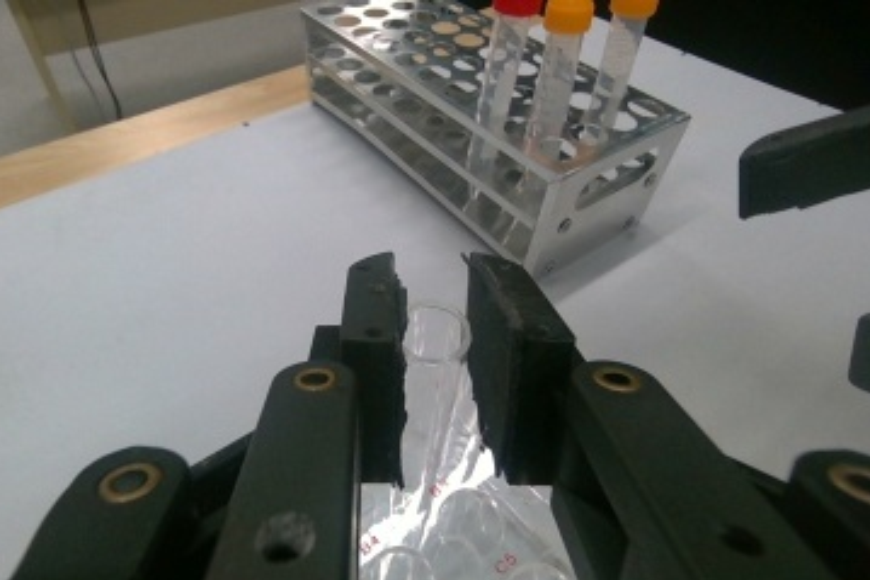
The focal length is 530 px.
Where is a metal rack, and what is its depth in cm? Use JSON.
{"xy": [592, 207], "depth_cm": 27.3}
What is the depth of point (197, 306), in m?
0.279
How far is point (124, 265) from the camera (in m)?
0.300
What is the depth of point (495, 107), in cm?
26.7
